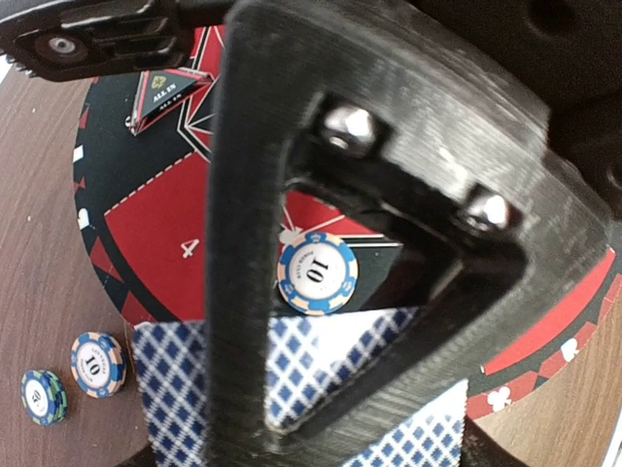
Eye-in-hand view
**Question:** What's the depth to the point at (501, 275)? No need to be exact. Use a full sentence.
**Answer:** The estimated depth of the point at (501, 275) from the camera is 5cm.

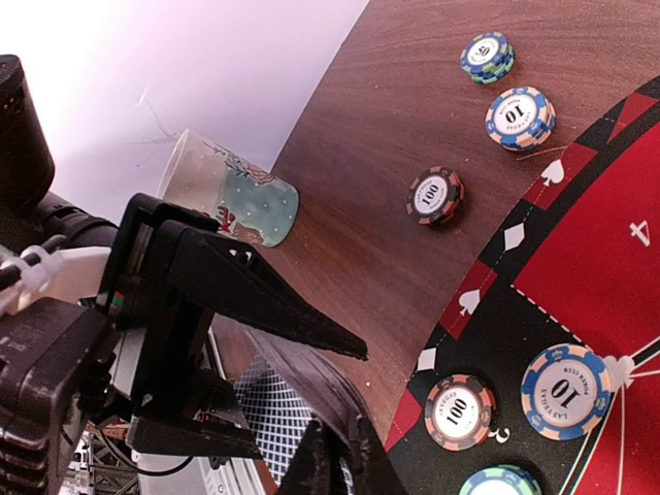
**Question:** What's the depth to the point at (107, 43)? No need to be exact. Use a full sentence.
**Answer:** The estimated depth of the point at (107, 43) from the camera is 35cm.

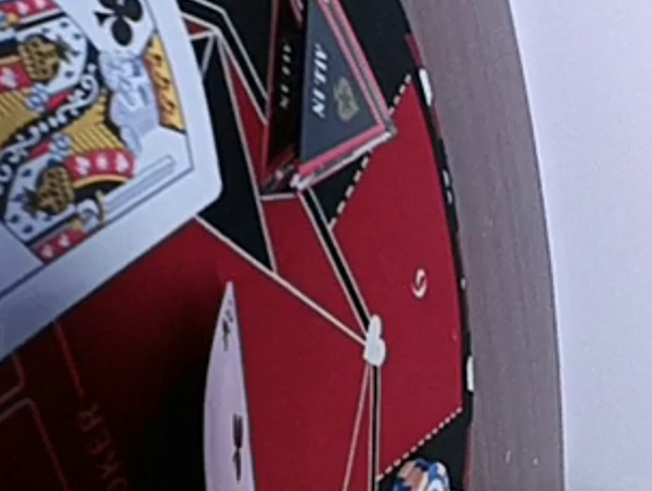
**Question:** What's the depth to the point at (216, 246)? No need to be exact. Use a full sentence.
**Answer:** The estimated depth of the point at (216, 246) from the camera is 16cm.

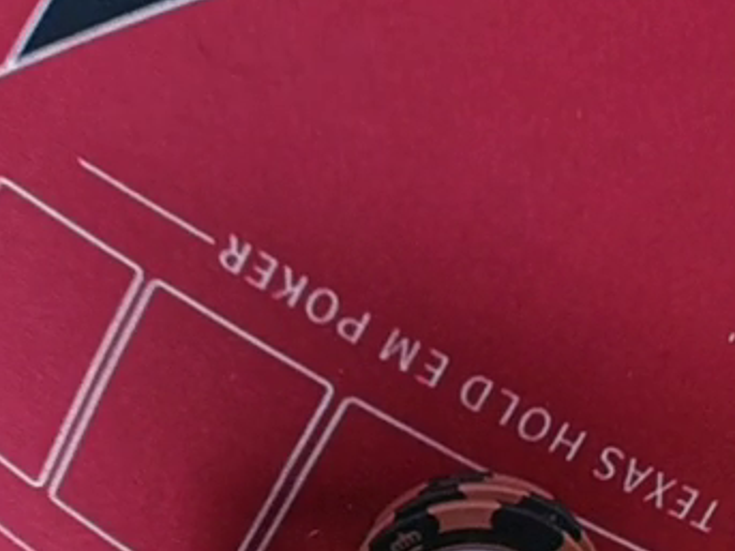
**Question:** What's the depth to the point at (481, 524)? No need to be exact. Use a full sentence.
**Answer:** The estimated depth of the point at (481, 524) from the camera is 10cm.

